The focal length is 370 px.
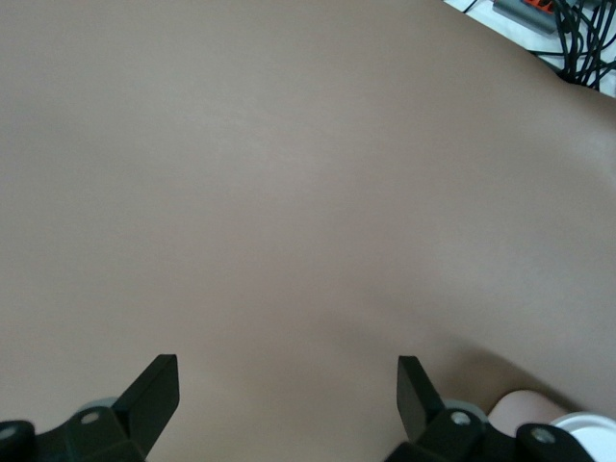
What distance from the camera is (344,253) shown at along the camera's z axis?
0.572m

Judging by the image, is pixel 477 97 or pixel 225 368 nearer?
pixel 477 97

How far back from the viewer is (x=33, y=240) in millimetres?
598

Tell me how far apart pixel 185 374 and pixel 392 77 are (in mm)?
564

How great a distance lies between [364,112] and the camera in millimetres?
555

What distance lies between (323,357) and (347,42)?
48.0cm

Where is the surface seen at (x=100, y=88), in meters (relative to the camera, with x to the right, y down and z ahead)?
(-0.327, -0.228, 0.574)

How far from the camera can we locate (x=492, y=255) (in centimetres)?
56.0

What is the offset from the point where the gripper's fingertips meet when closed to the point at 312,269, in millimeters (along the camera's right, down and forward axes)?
(12, -9, 413)

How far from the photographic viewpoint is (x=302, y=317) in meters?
0.583

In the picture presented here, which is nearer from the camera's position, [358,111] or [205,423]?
[358,111]

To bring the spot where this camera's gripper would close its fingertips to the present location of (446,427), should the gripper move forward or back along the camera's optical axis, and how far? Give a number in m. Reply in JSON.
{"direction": "back", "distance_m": 0.063}

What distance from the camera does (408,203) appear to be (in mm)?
561

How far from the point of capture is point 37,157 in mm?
587

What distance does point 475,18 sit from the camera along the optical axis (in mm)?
552

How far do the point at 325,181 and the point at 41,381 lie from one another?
0.574 metres

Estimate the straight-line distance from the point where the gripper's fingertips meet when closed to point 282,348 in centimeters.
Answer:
44.2

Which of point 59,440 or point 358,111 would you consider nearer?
point 59,440

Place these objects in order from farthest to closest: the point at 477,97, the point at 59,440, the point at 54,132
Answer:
the point at 54,132 → the point at 477,97 → the point at 59,440

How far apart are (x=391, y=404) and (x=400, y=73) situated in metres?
0.507

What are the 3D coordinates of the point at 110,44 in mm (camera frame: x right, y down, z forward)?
(-309, -293, 568)

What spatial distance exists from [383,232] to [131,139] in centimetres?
41.6

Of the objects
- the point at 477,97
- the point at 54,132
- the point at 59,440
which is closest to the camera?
the point at 59,440

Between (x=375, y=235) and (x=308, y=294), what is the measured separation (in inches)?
5.42

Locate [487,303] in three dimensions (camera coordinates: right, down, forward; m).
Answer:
(0.269, 0.104, 0.566)

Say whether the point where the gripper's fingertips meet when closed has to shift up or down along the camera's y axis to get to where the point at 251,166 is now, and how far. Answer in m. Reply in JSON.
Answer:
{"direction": "up", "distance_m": 0.168}

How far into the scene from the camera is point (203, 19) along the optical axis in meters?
0.557
